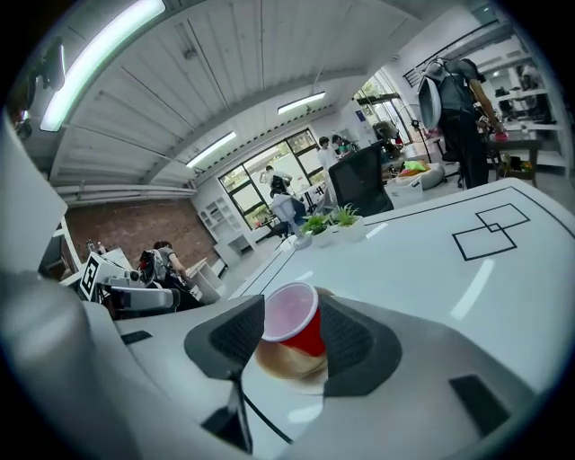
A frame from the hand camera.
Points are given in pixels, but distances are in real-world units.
Pixel (408, 232) is how far from pixel (207, 223)? Use a full sentence.
A string stretched from pixel (207, 223) to pixel (408, 232) would measure 4.59 metres.
Assess if pixel (268, 159) is at a larger distance from the camera than pixel (232, 287).
Yes.
Compare the depth of pixel (408, 232) and pixel (226, 182); which is closer to the camera? Use a full sentence.
Of pixel (408, 232) and pixel (226, 182), the one in front from the camera's view is pixel (408, 232).
